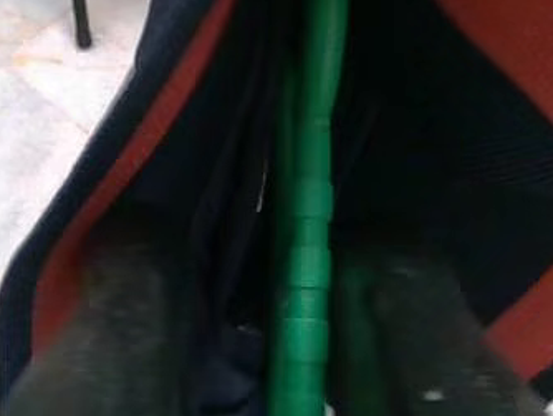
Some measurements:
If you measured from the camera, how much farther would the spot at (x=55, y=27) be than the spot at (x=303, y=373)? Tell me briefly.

0.91 metres.

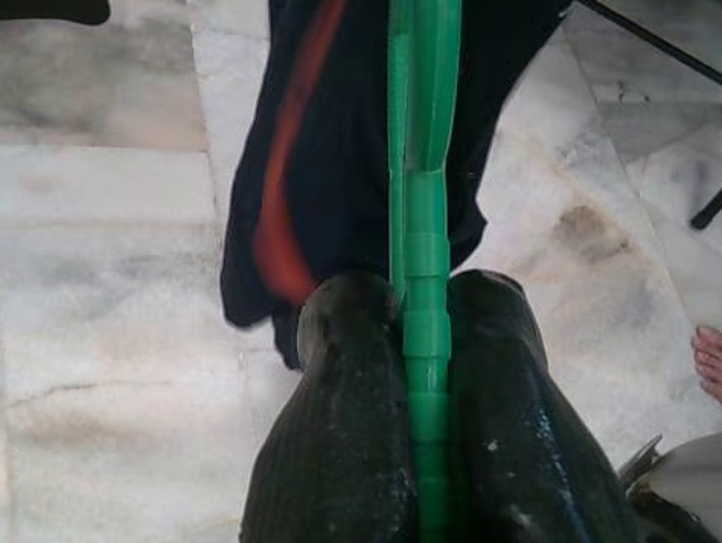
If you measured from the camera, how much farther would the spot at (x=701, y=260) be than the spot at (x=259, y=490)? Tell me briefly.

0.87 metres.

